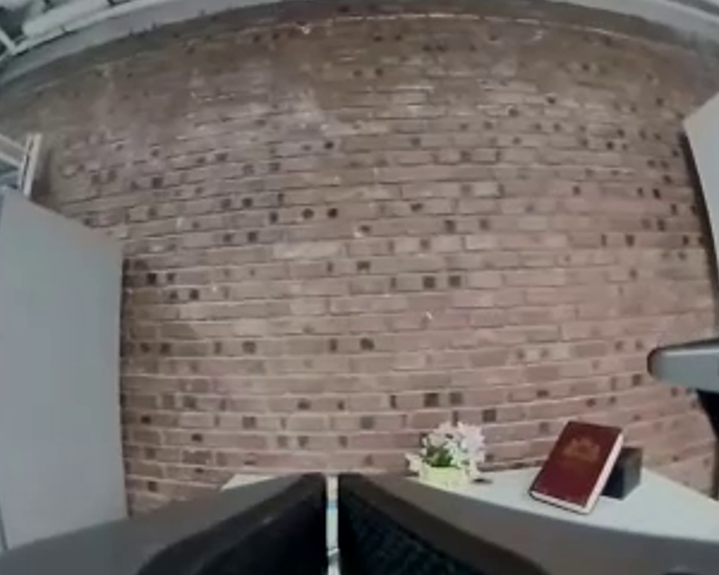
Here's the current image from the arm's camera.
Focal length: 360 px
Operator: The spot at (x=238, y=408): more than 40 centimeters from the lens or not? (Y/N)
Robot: Y.
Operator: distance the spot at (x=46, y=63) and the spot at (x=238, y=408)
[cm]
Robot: 191.9 centimeters.
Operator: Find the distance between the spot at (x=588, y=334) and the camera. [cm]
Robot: 107.2 centimeters.
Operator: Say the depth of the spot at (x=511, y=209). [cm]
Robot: 112.6 centimeters.
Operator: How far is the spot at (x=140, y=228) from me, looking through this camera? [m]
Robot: 1.123 meters.
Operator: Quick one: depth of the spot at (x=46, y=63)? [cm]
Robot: 124.7 centimeters.
